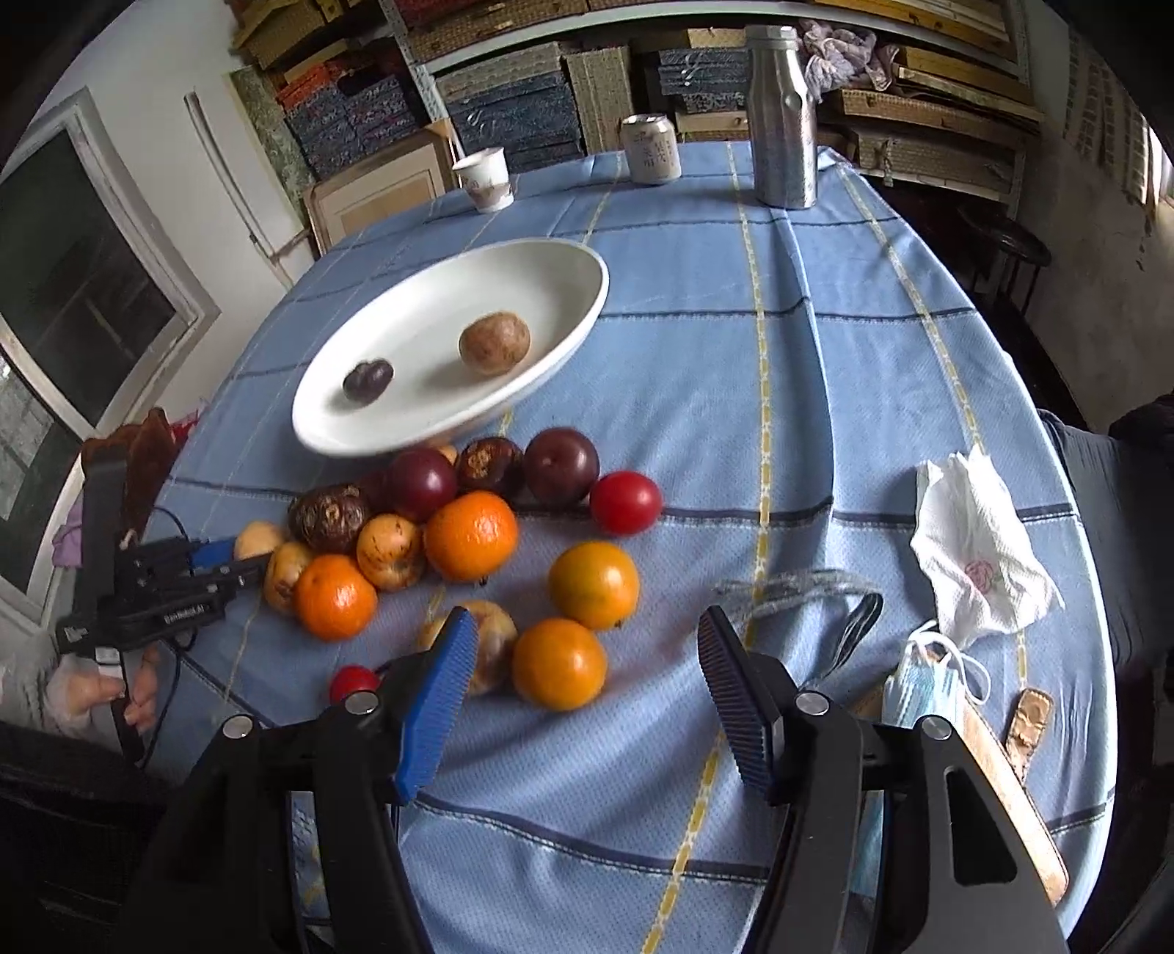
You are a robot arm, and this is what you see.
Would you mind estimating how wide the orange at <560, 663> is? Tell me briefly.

Best guess: 3.8 cm.

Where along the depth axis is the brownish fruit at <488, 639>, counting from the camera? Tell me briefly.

17.7 cm, roughly.

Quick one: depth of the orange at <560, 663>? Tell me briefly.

16.1 cm, roughly.

